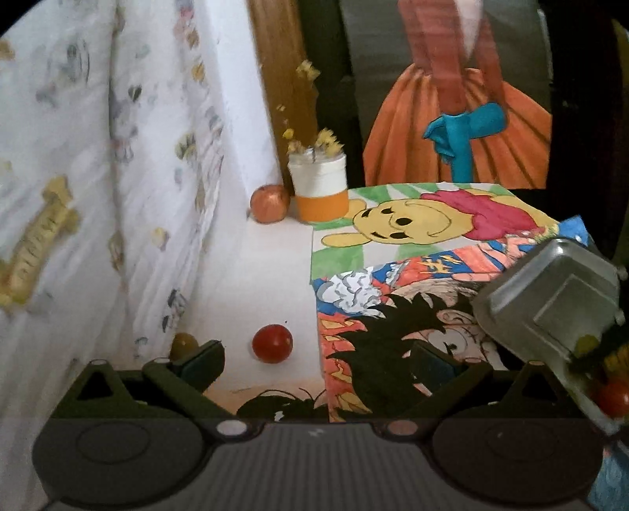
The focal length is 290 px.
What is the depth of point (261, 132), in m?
0.444
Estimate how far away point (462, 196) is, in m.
0.438
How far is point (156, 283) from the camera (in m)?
0.186
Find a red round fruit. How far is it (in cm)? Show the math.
Pixel: (271, 344)
Endpoints: (252, 344), (292, 344)
Apparent size = 292 − 252 = 40 px
Real size ≈ 3.1 cm
Distance = focal length × real size ÷ apparent size = 290 × 3.1 ÷ 40 = 22.5 cm
